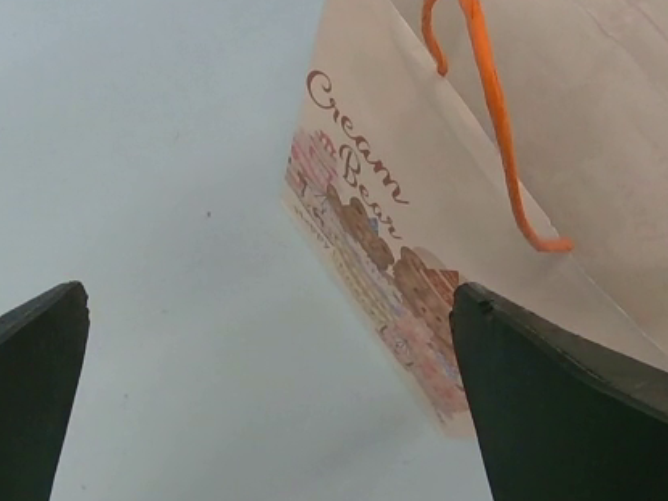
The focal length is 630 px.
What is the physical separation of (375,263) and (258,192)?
0.151 metres

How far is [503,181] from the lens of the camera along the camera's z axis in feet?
0.725

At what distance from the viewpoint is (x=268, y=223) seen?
48.0 cm

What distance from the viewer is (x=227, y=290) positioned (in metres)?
0.462

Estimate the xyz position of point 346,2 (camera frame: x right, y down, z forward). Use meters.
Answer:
(0.005, -0.100, 0.252)

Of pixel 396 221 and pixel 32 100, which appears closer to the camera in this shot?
pixel 396 221

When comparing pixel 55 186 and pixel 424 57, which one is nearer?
pixel 424 57

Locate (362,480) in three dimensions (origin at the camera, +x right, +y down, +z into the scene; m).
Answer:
(0.019, 0.157, 0.440)

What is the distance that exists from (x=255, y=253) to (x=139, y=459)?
166 mm

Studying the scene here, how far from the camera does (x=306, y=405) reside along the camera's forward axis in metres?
0.448

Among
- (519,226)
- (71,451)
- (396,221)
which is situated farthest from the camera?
(71,451)

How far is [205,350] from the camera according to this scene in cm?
44.8

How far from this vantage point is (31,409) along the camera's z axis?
0.112 meters

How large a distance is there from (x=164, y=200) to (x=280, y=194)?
0.293ft

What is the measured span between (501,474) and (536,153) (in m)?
0.301

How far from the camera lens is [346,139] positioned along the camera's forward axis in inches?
12.44

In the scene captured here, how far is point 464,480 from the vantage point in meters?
0.450

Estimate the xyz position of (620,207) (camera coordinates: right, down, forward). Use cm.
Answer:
(15.6, -2.4, 36.0)

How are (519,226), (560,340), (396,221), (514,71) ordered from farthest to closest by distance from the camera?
(514,71) → (396,221) → (519,226) → (560,340)

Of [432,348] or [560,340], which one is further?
[432,348]

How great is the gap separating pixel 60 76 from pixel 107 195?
0.113m

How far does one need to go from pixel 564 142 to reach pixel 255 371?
0.251m

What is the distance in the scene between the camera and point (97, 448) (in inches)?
16.55
